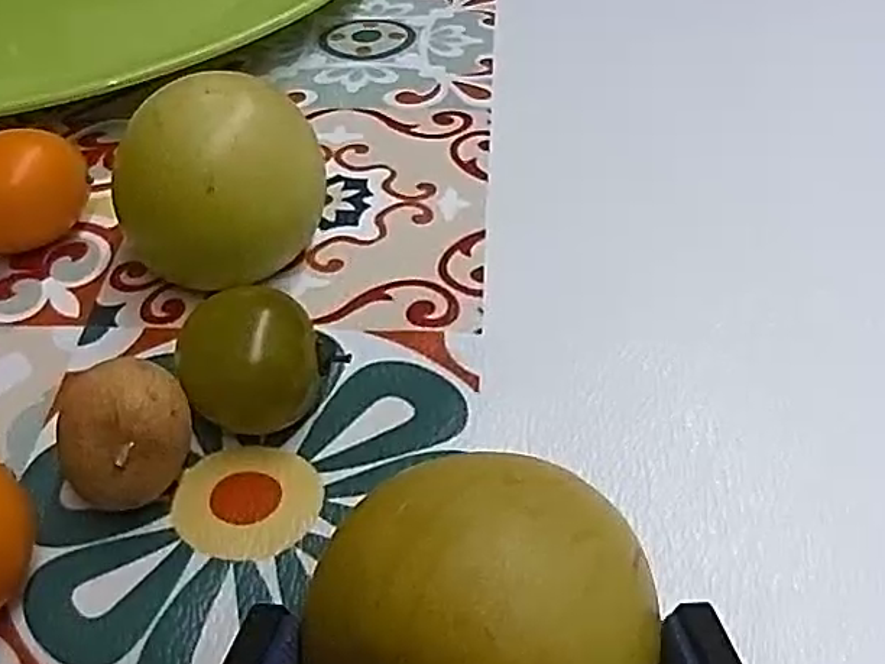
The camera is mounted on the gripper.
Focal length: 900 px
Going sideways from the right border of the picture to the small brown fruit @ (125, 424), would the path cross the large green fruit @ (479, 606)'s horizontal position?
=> Yes.
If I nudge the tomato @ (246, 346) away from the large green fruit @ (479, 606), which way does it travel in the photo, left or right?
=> Left.
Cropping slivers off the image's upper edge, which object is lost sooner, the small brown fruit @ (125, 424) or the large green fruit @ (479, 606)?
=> The small brown fruit.
